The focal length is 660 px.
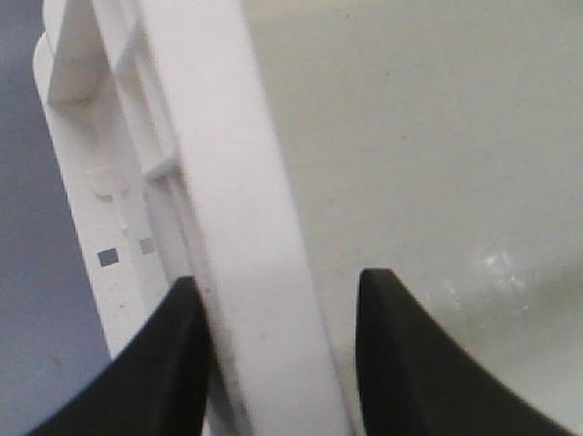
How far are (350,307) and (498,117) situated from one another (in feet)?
0.446

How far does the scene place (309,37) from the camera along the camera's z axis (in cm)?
34.2

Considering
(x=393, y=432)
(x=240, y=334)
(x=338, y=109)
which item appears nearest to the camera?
(x=393, y=432)

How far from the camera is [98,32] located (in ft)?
0.711

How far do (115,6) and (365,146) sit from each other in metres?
0.225

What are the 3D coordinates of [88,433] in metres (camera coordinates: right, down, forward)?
(-0.022, 0.023, 0.074)

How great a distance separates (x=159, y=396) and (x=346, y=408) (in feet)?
0.072

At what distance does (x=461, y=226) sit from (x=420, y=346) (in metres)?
0.282

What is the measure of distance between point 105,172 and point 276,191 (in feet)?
0.851

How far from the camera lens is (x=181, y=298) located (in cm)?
10.7

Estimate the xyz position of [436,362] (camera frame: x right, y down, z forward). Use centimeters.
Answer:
(1.8, 1.8, 8.6)

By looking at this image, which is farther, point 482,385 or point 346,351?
point 346,351

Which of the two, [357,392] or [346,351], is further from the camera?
[346,351]

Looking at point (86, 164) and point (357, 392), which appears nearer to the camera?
point (357, 392)

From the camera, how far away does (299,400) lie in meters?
0.097

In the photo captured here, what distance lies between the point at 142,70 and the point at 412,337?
59mm

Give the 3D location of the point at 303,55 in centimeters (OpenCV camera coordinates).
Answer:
(0.6, -8.4, 33.9)

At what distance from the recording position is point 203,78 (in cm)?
9.7

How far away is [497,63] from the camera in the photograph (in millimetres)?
372

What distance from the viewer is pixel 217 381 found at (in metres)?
0.085

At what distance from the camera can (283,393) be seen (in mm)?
95

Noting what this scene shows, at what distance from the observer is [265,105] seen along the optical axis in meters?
0.099

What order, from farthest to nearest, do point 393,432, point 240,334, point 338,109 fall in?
point 338,109 → point 240,334 → point 393,432
